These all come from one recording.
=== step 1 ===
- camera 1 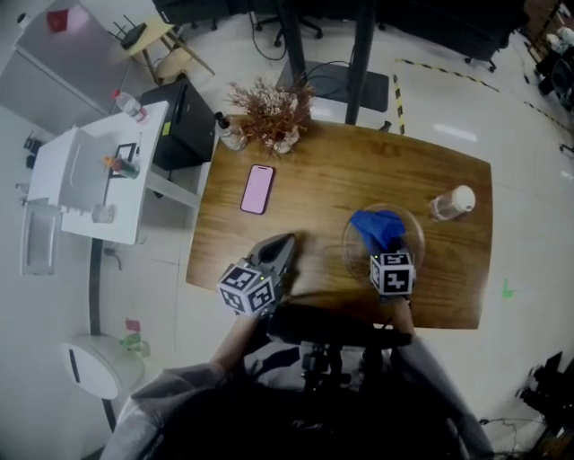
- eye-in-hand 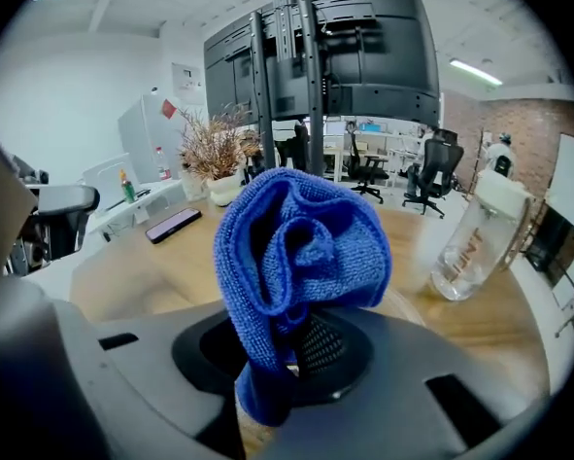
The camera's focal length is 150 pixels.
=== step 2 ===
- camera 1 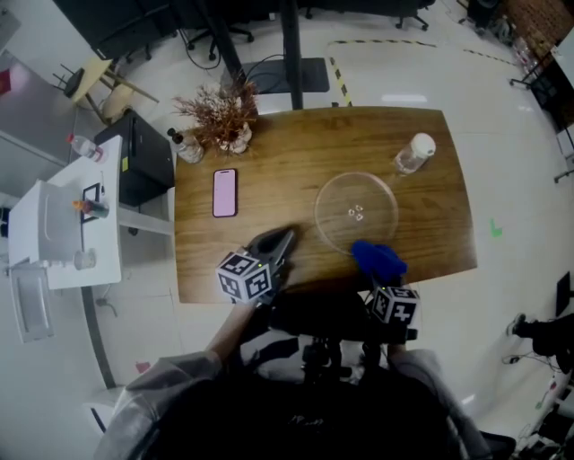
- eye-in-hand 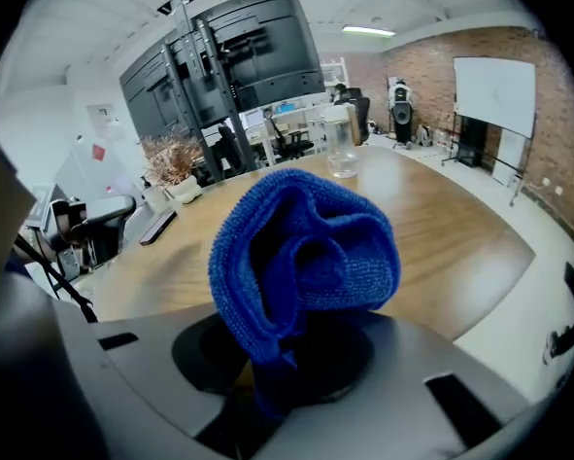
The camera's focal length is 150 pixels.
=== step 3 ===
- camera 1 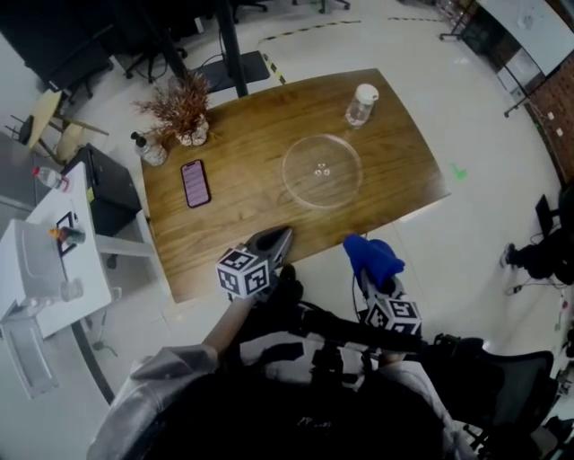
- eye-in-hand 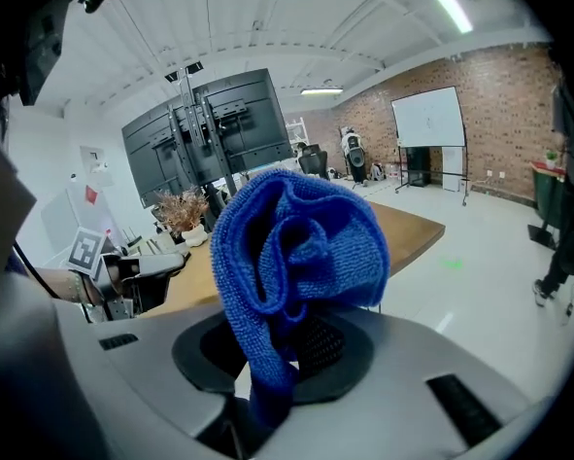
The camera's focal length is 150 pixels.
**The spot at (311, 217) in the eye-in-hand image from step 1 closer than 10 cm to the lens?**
yes

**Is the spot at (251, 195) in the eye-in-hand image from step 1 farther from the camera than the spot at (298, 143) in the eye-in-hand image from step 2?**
no

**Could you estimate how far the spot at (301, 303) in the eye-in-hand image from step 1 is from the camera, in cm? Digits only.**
7.5

